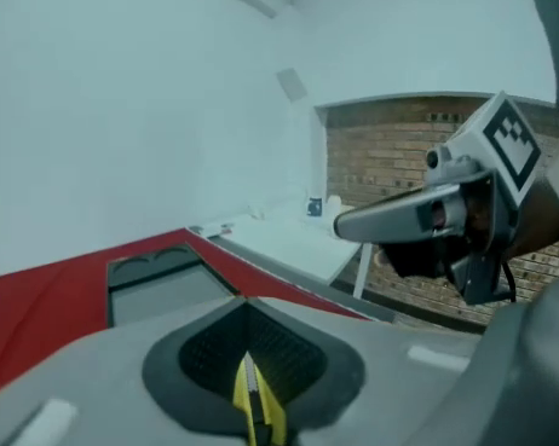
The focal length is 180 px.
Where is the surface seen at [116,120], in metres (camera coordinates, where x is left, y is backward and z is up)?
(0.595, -0.448, 0.383)

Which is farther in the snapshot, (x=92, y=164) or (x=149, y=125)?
(x=149, y=125)

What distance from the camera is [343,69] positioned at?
98.3 centimetres

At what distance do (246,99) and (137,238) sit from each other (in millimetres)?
931

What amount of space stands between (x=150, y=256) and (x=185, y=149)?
21.75 inches

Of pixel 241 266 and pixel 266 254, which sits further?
pixel 266 254

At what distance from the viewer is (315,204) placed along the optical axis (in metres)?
0.95

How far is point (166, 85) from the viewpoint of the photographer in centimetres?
55.2

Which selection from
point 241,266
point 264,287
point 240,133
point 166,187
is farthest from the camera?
point 240,133

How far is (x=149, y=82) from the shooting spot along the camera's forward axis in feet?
1.62

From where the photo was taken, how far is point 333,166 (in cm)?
141.2

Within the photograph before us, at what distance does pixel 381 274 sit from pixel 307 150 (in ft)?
3.50

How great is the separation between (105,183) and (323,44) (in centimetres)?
159.4

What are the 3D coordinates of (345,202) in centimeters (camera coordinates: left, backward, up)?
(-52.1, -142.7, 15.6)

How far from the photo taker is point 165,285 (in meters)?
0.30

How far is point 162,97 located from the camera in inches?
21.94

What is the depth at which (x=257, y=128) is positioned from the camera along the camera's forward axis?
1.01m

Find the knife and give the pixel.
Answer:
[257, 412]
